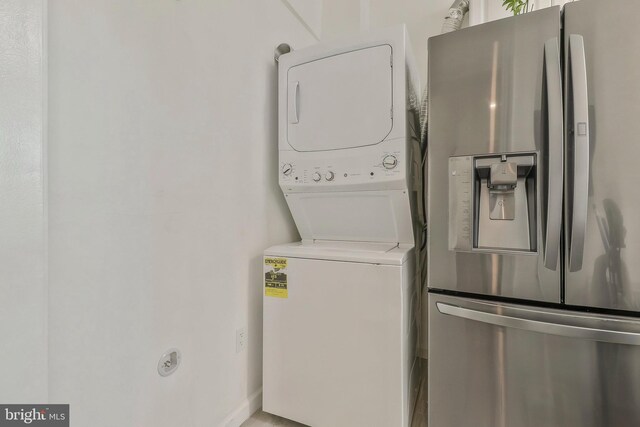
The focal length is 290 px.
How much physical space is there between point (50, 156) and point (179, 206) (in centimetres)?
40

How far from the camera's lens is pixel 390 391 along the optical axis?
3.82ft

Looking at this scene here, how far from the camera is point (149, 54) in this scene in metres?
0.97

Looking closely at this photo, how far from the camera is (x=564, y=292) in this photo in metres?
0.94

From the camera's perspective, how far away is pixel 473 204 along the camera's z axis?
3.42ft

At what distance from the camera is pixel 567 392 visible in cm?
93

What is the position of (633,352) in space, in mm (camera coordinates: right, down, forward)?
(943, 418, 862)

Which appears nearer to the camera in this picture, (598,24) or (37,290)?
(37,290)

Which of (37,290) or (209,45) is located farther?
(209,45)

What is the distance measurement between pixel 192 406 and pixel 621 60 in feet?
6.21

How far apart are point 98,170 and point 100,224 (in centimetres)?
16

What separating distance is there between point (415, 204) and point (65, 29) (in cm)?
146

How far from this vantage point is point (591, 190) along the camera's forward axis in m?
0.89

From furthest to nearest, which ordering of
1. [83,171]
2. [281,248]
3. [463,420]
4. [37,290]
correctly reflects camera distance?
[281,248] > [463,420] > [83,171] > [37,290]

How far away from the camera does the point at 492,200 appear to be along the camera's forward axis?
3.45ft

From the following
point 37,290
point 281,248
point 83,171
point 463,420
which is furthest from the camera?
point 281,248

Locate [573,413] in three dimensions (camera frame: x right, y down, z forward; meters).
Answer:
(0.81, 0.64, 0.92)

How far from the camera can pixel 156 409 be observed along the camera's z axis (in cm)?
100

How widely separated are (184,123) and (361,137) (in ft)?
2.50

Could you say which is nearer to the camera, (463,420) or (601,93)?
(601,93)

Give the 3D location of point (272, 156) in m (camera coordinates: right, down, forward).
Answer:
(-0.27, -0.33, 1.65)

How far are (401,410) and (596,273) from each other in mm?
843

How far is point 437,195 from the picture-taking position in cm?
111
